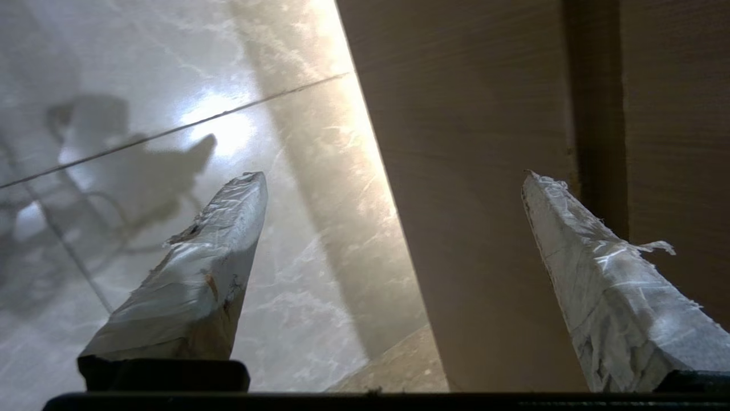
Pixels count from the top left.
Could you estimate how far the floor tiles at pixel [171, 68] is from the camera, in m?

It's 0.523 m away.

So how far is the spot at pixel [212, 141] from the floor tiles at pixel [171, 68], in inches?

Around 4.5 in.

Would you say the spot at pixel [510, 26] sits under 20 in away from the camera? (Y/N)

Y

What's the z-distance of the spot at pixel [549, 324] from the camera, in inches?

Maybe 12.7 in.

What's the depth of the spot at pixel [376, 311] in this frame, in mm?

Approximately 774 mm.

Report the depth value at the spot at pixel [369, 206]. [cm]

Around 71.8 cm.

